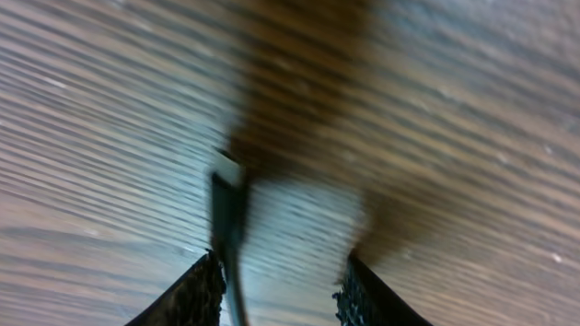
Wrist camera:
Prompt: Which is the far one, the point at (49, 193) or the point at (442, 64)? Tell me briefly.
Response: Looks like the point at (49, 193).

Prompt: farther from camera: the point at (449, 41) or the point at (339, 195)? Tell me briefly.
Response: It's the point at (339, 195).

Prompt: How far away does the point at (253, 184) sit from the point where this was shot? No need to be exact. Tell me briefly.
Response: 3 inches from the camera.

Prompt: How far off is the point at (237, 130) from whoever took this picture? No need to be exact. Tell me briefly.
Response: About 3 inches from the camera.

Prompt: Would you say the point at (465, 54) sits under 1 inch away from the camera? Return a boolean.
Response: false

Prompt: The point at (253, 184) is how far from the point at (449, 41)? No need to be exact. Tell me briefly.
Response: The distance is about 2 inches.

